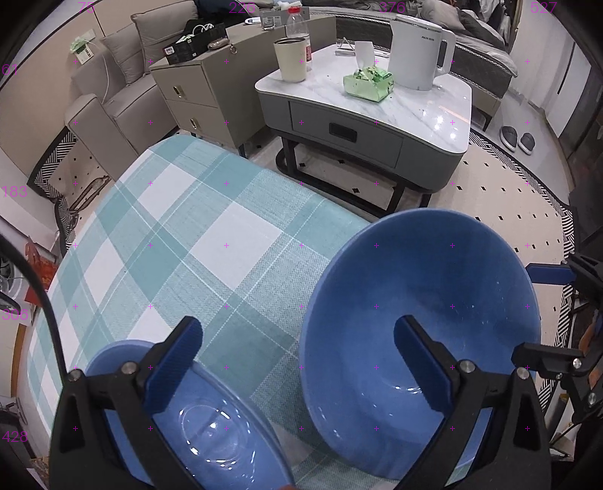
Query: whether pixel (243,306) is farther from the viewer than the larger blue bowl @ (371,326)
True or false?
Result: true
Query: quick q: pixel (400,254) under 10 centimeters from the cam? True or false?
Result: false
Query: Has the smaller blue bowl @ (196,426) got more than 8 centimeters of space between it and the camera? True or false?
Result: true
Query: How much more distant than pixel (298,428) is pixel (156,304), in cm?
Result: 5.6 centimeters
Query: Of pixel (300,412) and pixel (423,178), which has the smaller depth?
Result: pixel (300,412)
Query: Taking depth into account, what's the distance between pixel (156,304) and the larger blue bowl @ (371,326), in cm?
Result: 21.5 centimeters
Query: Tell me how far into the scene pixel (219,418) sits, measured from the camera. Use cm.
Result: 15.1 centimeters
